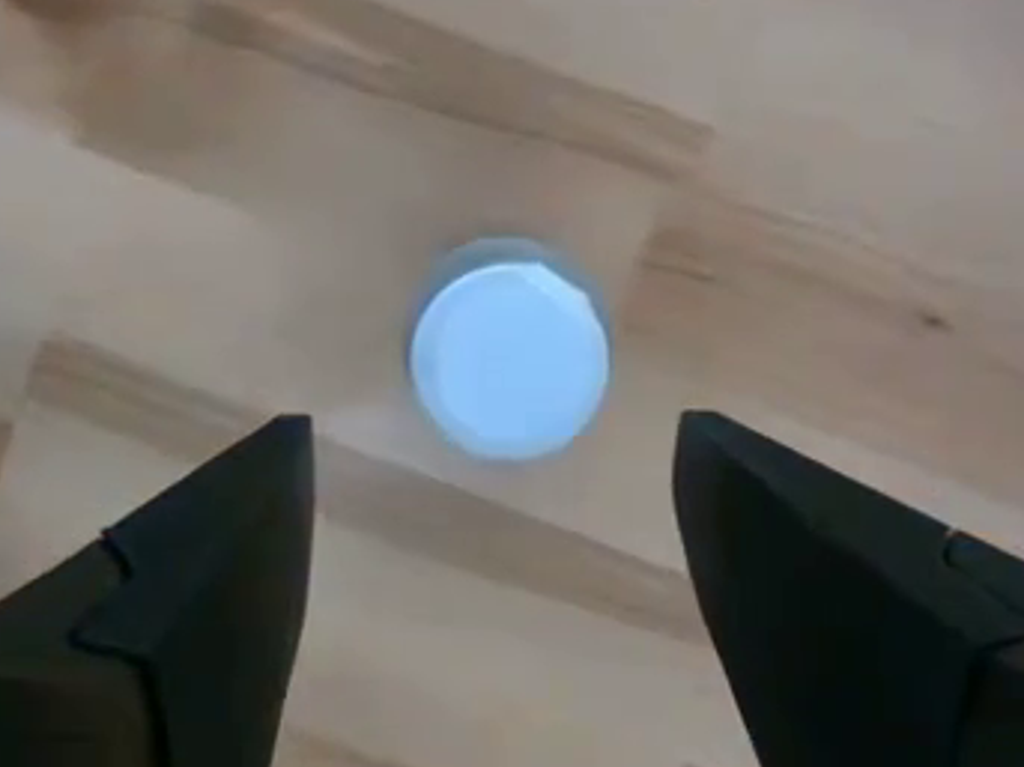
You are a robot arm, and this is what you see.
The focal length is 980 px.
Could you tell me the width of the white cap near (512,338), in cm? No need to be exact. Return JSON. Answer: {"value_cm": 3}
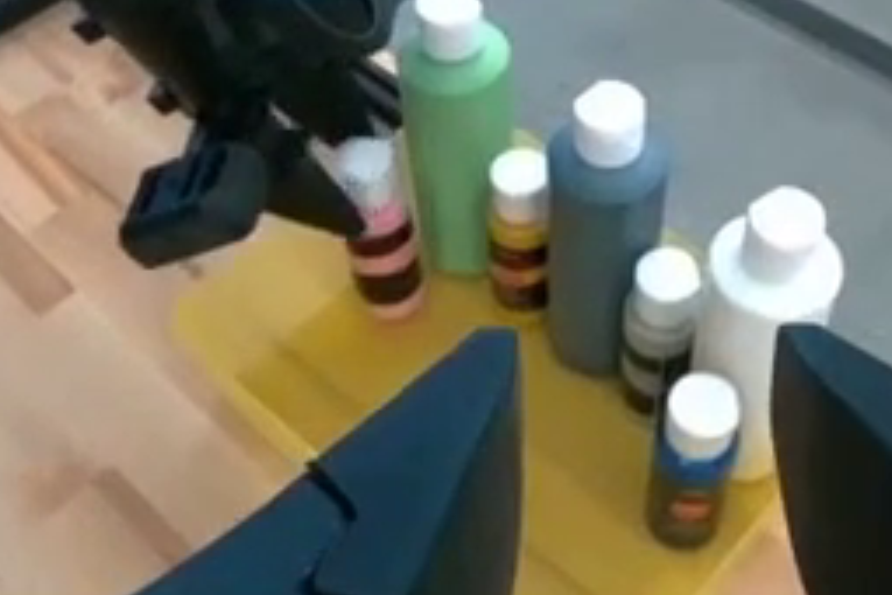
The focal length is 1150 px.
Could you tell me the width of the bottle near (606,152), in cm? No need to be exact. Return JSON. Answer: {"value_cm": 5}
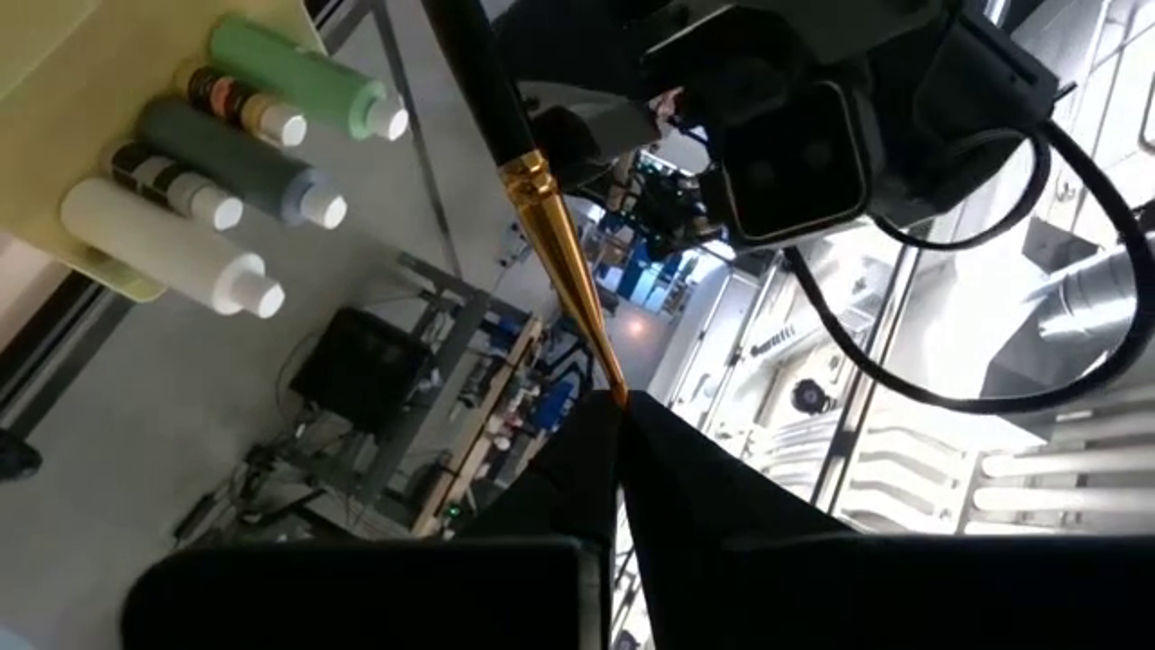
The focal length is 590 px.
Could you tell me the width of the green bottle near (343,98), in cm? No need to be exact. Return JSON. Answer: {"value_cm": 5}
